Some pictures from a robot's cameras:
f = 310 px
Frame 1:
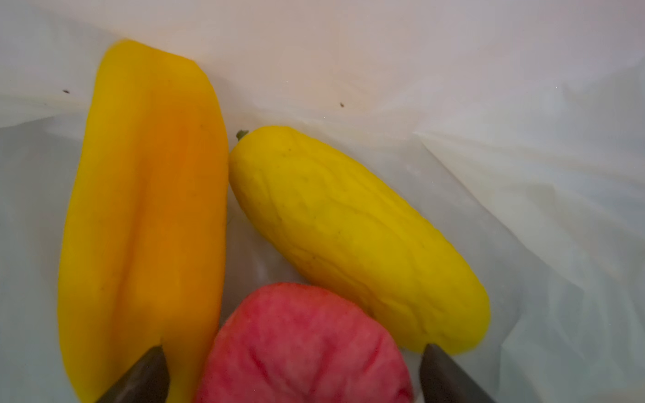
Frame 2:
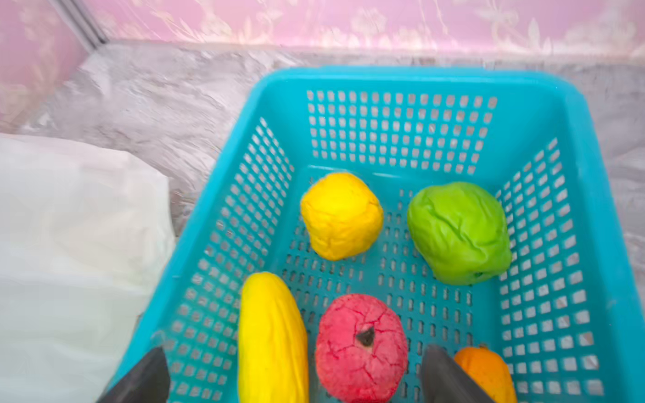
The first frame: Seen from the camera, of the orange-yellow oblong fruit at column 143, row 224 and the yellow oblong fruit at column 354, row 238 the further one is the yellow oblong fruit.
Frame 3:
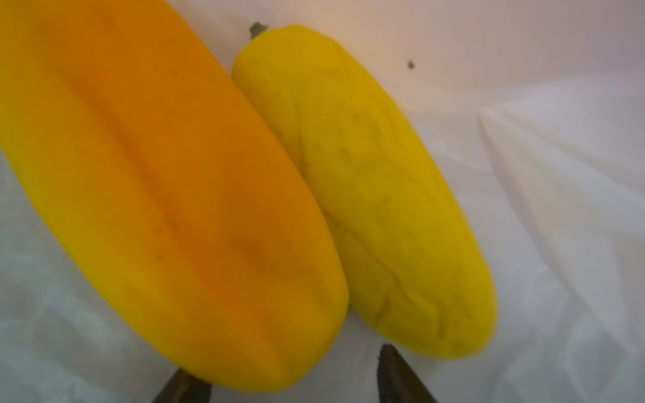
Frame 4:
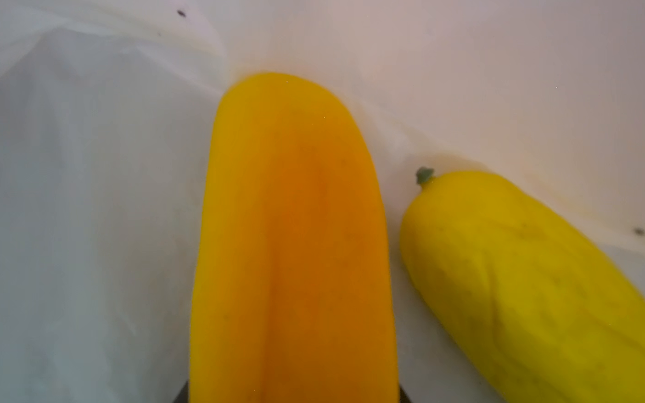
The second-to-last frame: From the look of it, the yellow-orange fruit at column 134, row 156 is 0.065 m from the camera.
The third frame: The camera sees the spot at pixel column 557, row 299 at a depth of 0.178 m.
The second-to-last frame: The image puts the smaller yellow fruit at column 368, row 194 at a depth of 0.098 m.
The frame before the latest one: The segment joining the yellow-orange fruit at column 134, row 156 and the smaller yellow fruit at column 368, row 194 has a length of 0.065 m.
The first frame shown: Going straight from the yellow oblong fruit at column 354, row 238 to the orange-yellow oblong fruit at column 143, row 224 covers 0.072 m.
